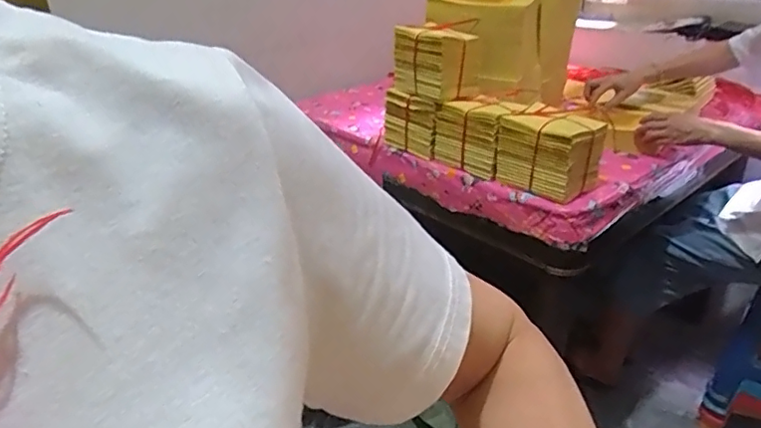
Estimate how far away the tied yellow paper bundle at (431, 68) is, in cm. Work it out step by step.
Endpoints: (394, 61), (479, 61)
Actual size: about 18.7 cm
Size in pixels = 479 - 394 = 85 px
Focal length: about 570 px
Distance = focal length * actual size / size in pixels = 570 * 18.7 / 85 = 125.4 cm
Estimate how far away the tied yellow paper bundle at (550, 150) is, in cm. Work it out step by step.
Endpoints: (496, 154), (602, 154)
Actual size: about 20.8 cm
Size in pixels = 602 - 496 = 106 px
Distance = focal length * actual size / size in pixels = 570 * 20.8 / 106 = 111.8 cm
